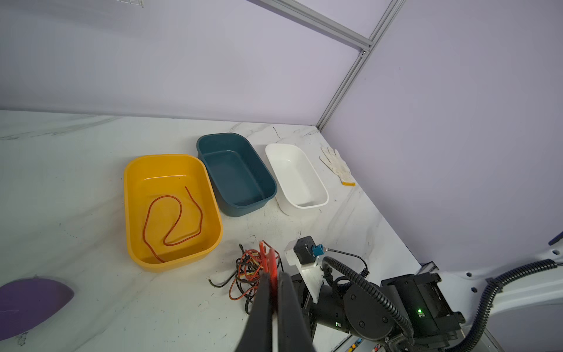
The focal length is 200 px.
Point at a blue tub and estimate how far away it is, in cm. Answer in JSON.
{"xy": [243, 182], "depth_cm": 59.5}
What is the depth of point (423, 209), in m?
0.727
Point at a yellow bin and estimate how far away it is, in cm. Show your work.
Position in the image: (157, 176)
Edge pixels: (170, 154), (176, 267)
Size in pixels = √((176 - 170)² + (267 - 154)²) = 113 px
True size ≈ 25.0 cm
Depth = focal length · true size / size in pixels = 200 · 25.0 / 113 = 44.2 cm
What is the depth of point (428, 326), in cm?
25.1
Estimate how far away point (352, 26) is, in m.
0.732
